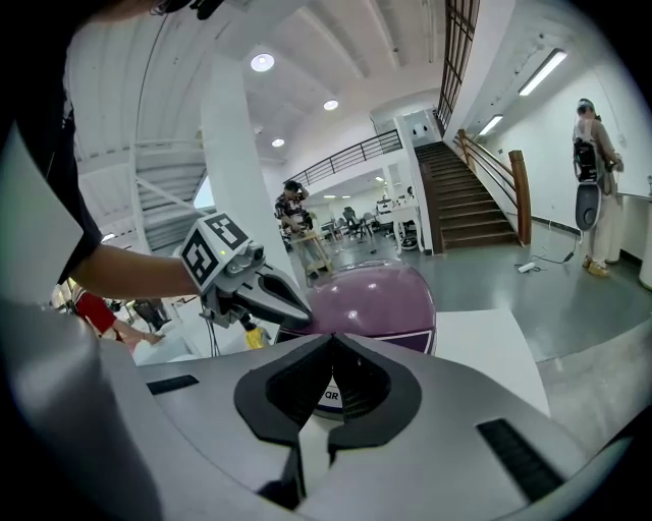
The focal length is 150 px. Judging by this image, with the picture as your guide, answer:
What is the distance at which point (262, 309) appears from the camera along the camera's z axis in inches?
6.66

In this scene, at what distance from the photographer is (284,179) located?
721.8 cm

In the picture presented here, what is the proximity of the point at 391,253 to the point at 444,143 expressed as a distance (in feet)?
15.013

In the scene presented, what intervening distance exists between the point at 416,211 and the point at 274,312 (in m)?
2.468

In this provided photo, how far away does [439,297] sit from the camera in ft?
4.039

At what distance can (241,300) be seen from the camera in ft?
0.545

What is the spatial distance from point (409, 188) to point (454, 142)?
7.889 feet

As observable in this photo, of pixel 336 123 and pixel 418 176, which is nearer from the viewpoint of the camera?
pixel 418 176

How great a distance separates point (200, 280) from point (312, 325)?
154 mm

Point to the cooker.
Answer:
(372, 295)

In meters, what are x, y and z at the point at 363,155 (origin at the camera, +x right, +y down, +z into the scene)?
(1.148, -4.159, 5.400)

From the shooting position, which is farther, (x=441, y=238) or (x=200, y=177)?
(x=441, y=238)

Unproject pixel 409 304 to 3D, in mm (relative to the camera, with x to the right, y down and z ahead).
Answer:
(100, 62, 191)

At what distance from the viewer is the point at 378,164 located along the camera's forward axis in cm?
510.7

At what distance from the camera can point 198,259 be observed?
0.469 ft

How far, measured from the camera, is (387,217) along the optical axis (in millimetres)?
4986

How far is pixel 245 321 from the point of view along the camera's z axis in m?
0.355
